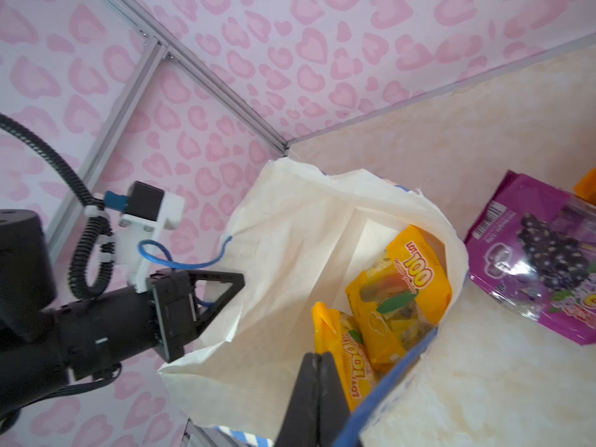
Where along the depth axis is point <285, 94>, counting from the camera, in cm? Approx. 67.4 centimeters
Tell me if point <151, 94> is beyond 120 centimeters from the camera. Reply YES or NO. NO
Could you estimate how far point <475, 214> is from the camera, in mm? Approx. 372 millimeters
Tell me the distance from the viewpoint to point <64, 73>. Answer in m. Approx. 0.511 meters
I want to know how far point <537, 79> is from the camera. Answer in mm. Approx. 379 millimeters
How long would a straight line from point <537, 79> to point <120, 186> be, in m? Approx. 0.806 meters
